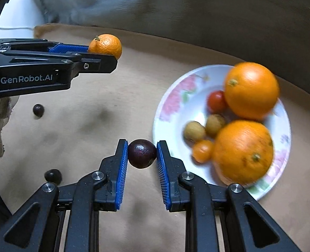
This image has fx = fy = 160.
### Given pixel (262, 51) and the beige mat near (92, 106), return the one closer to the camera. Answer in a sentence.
Comparing pixel (262, 51) with the beige mat near (92, 106), the nearer to the camera is pixel (262, 51).

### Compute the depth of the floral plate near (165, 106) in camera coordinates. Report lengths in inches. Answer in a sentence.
The z-distance from the camera to the floral plate near (165, 106) is 7.5 inches.

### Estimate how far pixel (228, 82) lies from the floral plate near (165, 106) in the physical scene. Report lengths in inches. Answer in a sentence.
Measured point to point, the floral plate near (165, 106) and pixel (228, 82) are 3.1 inches apart.

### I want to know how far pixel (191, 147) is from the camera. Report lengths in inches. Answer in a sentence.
The camera sees pixel (191, 147) at a depth of 7.5 inches.

